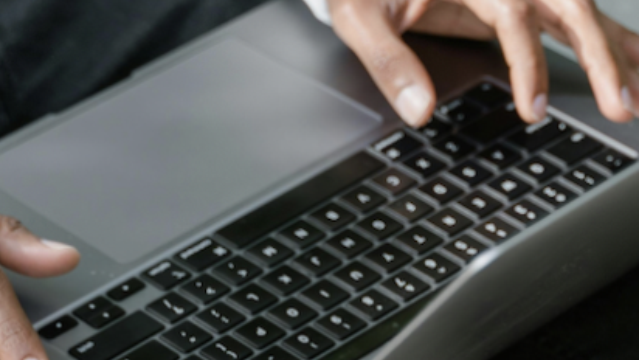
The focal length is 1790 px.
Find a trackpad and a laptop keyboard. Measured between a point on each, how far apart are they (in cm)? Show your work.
Trackpad: at (179, 151), depth ≈ 82.7 cm
Laptop keyboard: at (332, 264), depth ≈ 76.7 cm
Offset across the image ≈ 8.6 cm
Depth offset = 82.7 - 76.7 = 6.0 cm
Distance = sqrt(offset across the image^2 + depth offset^2) = sqrt(8.6^2 + 6.0^2) = 10.5 cm
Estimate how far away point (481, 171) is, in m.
0.81
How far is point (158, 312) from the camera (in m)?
0.75
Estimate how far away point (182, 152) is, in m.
0.83
